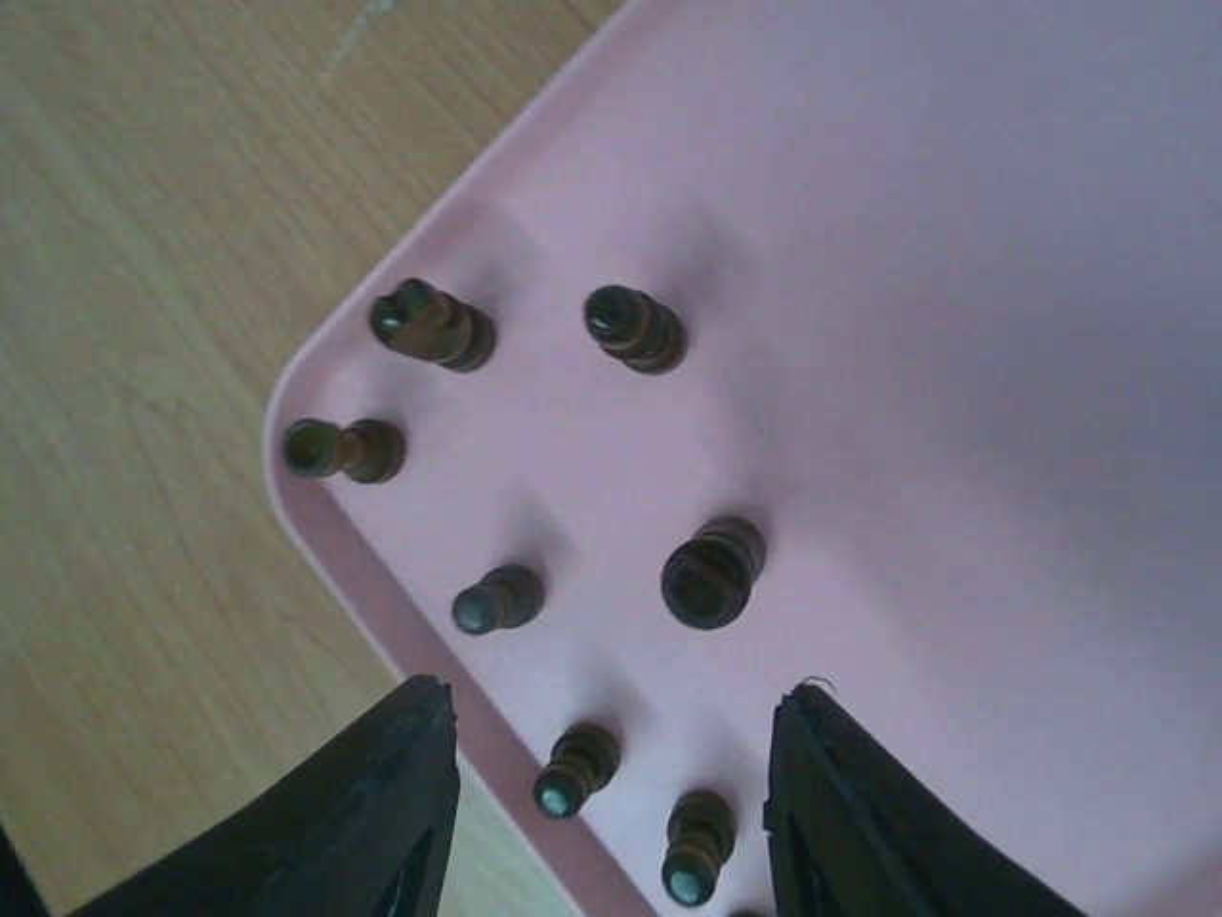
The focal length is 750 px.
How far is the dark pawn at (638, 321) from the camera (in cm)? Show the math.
Physical size ≈ 1.4 cm
Edges: (616, 358), (652, 299)
Size in the image = √((652 - 616)² + (358 - 299)²) = 69 px
Distance = focal length · physical size / size in the image = 750 · 1.4 / 69 = 15.2 cm
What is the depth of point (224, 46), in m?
0.21
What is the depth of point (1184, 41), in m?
0.15
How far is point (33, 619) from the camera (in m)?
0.23
